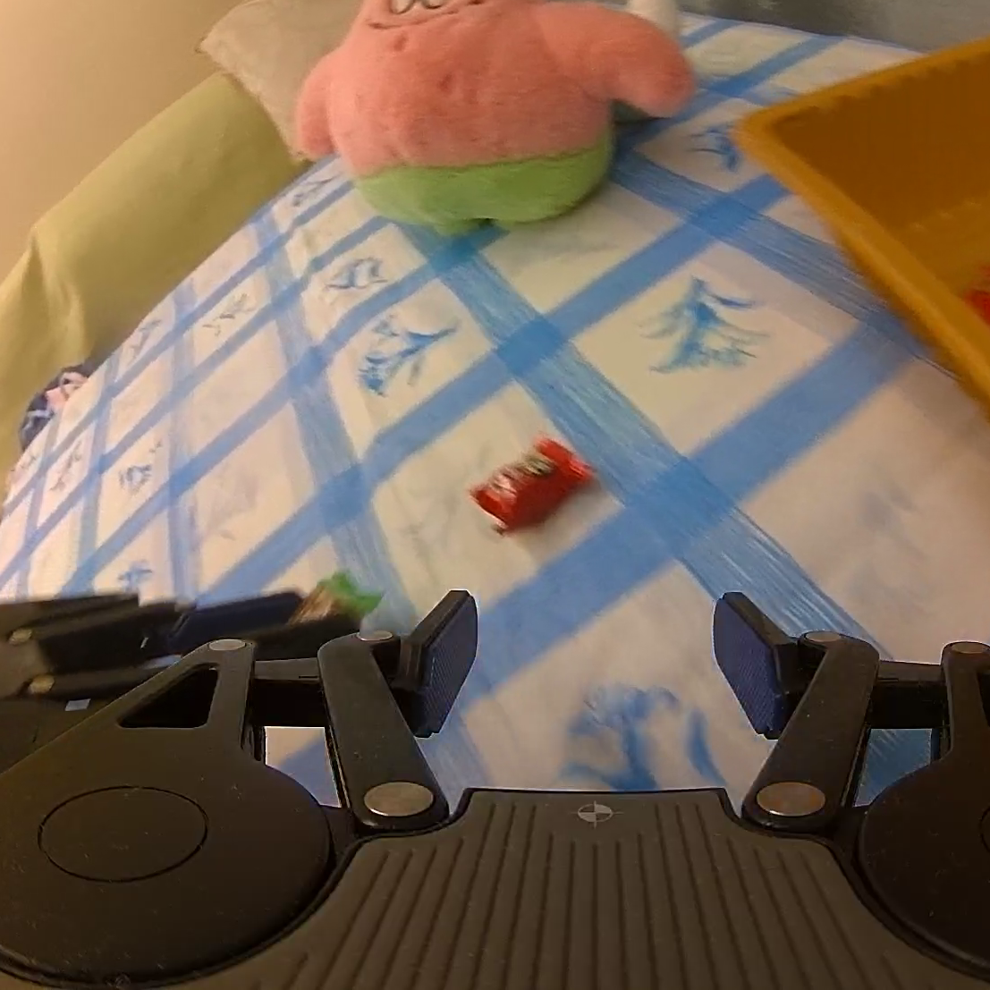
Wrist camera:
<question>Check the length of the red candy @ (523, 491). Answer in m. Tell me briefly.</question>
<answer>Around 0.036 m long.</answer>
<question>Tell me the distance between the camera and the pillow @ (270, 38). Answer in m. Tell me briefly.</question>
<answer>The depth is 1.011 m.</answer>
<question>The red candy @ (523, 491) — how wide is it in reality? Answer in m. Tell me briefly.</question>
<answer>0.021 m or so.</answer>
